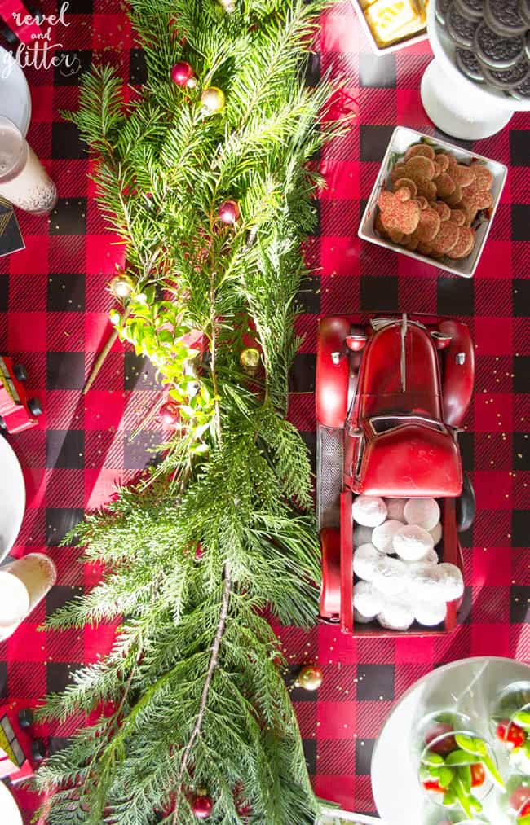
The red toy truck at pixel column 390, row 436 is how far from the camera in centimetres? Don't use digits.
Eighty-three centimetres.

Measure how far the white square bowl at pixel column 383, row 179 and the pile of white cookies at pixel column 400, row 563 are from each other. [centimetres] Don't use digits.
Forty centimetres.

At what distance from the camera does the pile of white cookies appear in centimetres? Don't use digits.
Eighty-six centimetres.

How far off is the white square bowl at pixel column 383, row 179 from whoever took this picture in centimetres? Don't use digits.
Ninety-seven centimetres.

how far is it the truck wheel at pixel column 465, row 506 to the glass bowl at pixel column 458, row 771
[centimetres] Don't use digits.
Twenty-five centimetres.

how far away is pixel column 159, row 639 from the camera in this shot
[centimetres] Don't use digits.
Ninety-eight centimetres.

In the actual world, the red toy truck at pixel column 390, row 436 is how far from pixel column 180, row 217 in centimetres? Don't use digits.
Thirty centimetres.

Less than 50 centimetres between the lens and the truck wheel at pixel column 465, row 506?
No.

